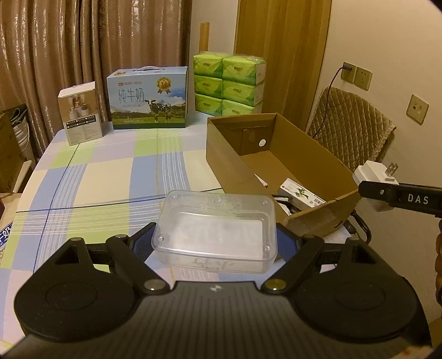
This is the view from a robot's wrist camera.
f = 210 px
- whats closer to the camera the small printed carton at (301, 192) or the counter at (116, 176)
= small printed carton
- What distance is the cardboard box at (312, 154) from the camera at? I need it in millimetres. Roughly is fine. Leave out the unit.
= 449
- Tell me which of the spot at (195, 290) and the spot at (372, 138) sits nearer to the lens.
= spot at (195, 290)
